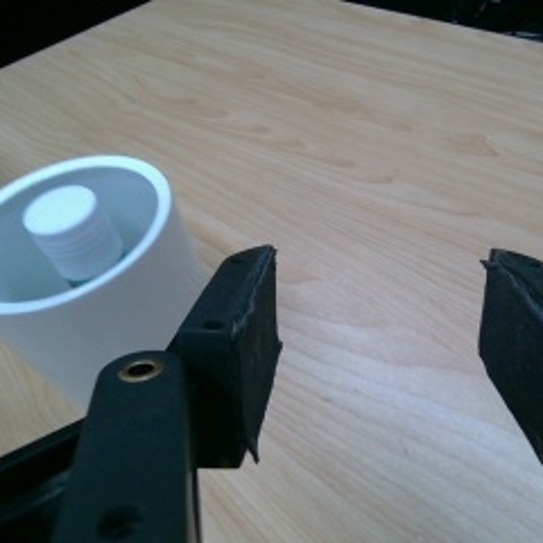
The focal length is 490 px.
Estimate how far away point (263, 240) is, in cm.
30.7
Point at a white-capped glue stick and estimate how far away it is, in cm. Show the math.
Pixel: (71, 227)
Endpoints: (44, 252), (106, 211)
Size in the image = sqrt((106 - 44)**2 + (252 - 211)**2) = 74 px
True size ~ 2.6 cm
Distance from the camera = focal length * true size / size in the image = 490 * 2.6 / 74 = 17.2 cm
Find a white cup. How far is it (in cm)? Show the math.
Pixel: (71, 326)
Endpoints: (5, 341), (165, 181)
Size in the image = sqrt((165 - 5)**2 + (341 - 181)**2) = 226 px
True size ~ 8.0 cm
Distance from the camera = focal length * true size / size in the image = 490 * 8.0 / 226 = 17.3 cm
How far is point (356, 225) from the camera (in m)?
0.308
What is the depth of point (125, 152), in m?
0.392
